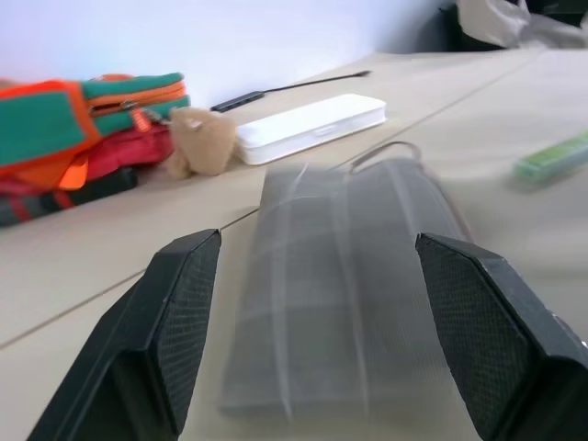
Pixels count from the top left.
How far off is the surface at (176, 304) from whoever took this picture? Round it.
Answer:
approx. 0.07 m
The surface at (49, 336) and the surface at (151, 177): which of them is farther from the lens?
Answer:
the surface at (151, 177)
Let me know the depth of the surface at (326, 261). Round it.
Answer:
approx. 0.17 m
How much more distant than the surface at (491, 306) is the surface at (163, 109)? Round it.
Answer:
approx. 0.34 m
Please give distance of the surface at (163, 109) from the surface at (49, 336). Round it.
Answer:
approx. 0.26 m
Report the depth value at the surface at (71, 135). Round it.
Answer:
approx. 0.35 m
